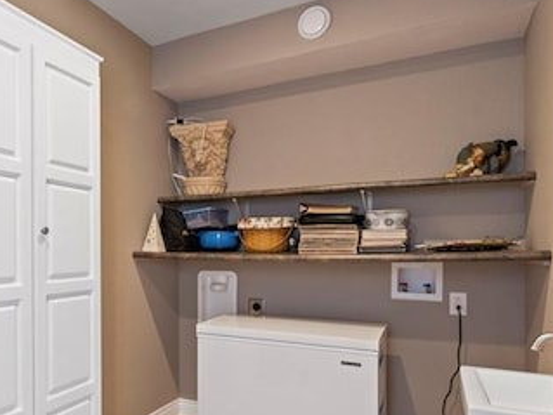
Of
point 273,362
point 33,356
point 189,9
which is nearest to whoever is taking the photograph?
point 33,356

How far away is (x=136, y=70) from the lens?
268cm

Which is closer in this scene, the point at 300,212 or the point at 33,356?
the point at 33,356

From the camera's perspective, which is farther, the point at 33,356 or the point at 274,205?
the point at 274,205

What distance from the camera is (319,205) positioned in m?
2.59

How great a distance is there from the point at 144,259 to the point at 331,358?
1.26m

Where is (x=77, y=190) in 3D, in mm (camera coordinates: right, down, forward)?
(-823, -74, 1743)

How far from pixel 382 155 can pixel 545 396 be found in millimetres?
1541

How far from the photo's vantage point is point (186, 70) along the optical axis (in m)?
2.75

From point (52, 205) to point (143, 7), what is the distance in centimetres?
135

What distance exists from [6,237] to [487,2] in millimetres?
2223

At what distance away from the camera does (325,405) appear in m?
1.97

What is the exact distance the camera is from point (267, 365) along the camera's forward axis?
206cm

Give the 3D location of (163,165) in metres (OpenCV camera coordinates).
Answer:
(-0.75, -0.27, 2.90)

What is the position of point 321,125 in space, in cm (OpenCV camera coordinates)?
(22, -46, 284)

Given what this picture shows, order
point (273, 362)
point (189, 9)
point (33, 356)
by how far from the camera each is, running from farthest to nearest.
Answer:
point (189, 9) > point (273, 362) > point (33, 356)

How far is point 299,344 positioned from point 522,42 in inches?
71.3

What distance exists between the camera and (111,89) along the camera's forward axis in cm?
245

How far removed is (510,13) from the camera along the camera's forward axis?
232cm

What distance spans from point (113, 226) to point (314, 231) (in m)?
1.08

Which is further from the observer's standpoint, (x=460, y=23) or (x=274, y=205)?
(x=274, y=205)

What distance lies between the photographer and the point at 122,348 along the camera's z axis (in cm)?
238

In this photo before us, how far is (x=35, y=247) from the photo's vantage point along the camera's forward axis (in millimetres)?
1495
